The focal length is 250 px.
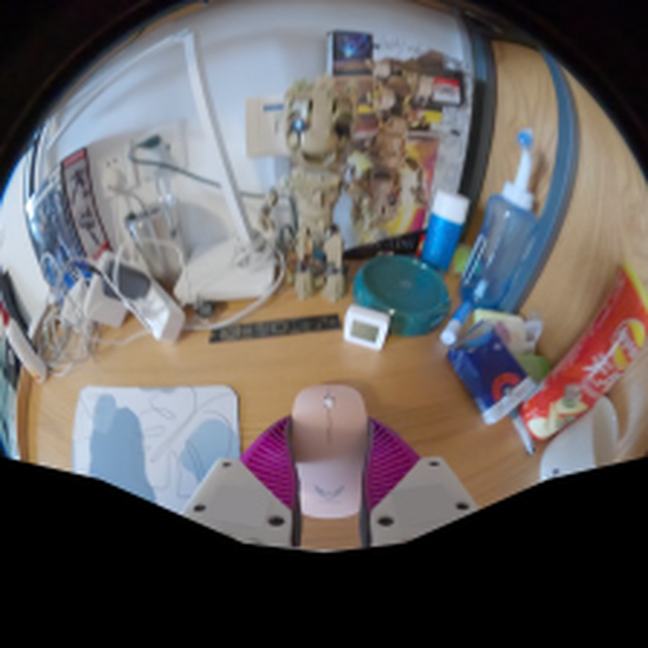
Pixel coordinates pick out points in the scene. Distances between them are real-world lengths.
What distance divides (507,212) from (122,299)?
1.514ft

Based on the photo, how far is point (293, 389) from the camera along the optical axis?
244mm

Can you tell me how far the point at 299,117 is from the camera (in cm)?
16.4

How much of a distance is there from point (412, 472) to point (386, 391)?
158 millimetres

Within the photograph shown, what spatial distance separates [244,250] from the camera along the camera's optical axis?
0.330 meters

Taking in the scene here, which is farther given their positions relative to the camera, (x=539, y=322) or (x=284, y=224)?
(x=284, y=224)

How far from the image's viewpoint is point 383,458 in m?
0.101

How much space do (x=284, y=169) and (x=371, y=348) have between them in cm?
27.8

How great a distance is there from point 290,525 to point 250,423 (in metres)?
0.172

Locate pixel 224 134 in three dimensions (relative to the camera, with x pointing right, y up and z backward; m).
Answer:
(-0.141, 0.266, -0.258)

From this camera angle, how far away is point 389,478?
8.5 cm

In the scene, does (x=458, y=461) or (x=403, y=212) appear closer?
(x=458, y=461)

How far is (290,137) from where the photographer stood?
0.596 ft

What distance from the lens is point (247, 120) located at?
223 millimetres

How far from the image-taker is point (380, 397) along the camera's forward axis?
0.780 ft

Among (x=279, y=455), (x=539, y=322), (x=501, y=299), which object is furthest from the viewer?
(x=501, y=299)

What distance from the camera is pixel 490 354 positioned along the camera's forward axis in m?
0.238

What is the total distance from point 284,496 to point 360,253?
34.8 centimetres

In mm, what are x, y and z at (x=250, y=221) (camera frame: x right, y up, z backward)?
(-109, 149, -338)

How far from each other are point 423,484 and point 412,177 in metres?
0.338

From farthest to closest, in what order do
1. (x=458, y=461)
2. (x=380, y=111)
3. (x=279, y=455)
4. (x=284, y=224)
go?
1. (x=284, y=224)
2. (x=380, y=111)
3. (x=458, y=461)
4. (x=279, y=455)

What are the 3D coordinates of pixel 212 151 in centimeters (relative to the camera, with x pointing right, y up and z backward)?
(-13.3, 20.3, -22.5)
